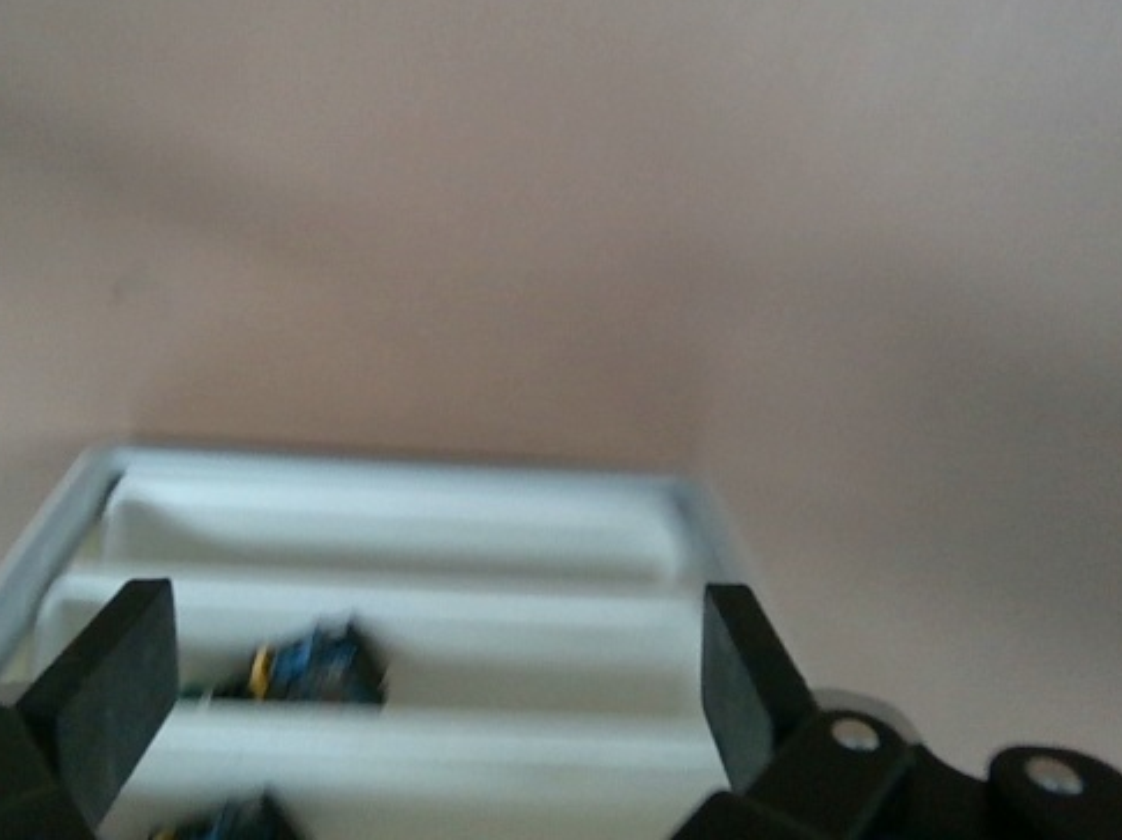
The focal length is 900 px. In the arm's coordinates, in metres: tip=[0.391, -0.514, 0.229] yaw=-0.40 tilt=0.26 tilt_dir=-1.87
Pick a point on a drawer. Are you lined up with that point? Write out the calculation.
Drawer: pixel (399, 528)
Spot straight below the gripper: (453, 250)
Gap right in the picture ≈ -0.030 m
Gap up in the picture ≈ -0.126 m
Picture right, in the arm's axes = (cos(yaw), sin(yaw)) = (cos(-0.40), sin(-0.40)) = (0.921, -0.389)
Picture up, in the arm's axes = (-sin(yaw), cos(yaw)) = (0.389, 0.921)
Move = gap right × picture right + gap up × picture up = -0.030 × (0.921, -0.389) + (-0.126) × (0.389, 0.921) = (-0.077, -0.104) m
New position = tip + move = (0.391, -0.514) + (-0.077, -0.104) = (0.314, -0.618) m
Distance to move = √((-0.077)² + (-0.104)²) = 0.129 m
Lined up (within 0.02 m)? 0.129 ≥ 0.02, so no
